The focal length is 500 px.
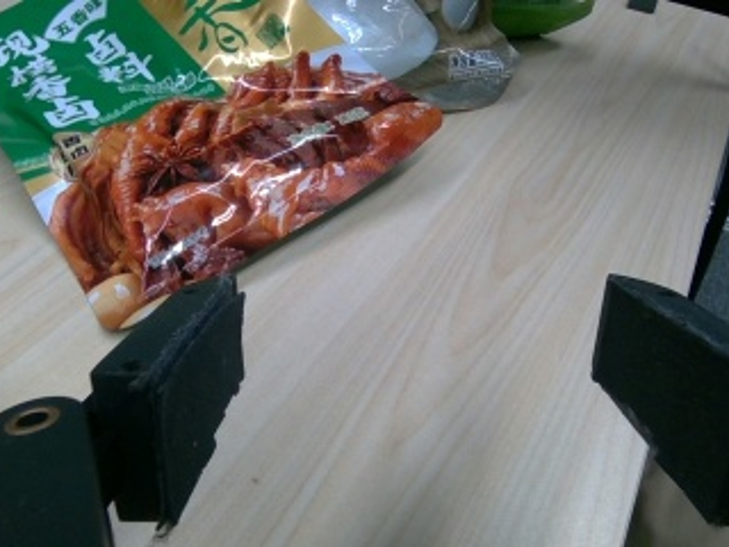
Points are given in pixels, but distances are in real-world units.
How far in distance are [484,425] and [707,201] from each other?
6.79 inches

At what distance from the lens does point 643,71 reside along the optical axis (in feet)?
1.04

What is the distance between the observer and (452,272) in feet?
0.66

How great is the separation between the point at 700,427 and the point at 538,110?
244 mm

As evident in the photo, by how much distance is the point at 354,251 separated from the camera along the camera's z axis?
20.5cm

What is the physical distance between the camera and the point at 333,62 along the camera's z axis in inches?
9.59

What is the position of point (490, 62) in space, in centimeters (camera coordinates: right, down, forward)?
(6.9, -11.5, 26.7)

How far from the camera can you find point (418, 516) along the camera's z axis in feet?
0.46

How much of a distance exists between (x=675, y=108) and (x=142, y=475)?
33.6 cm

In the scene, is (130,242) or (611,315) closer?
(611,315)

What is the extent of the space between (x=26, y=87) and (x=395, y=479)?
24.9 centimetres

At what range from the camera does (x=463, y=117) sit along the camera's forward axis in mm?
271

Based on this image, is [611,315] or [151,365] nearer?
[151,365]

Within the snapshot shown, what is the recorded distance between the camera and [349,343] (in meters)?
0.18

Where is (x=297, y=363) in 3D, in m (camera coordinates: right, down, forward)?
(-0.023, 0.031, 0.171)

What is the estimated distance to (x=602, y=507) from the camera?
14.5cm

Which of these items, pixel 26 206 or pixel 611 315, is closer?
pixel 611 315

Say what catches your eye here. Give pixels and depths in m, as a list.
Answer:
- packet [235,172]: 0.205 m
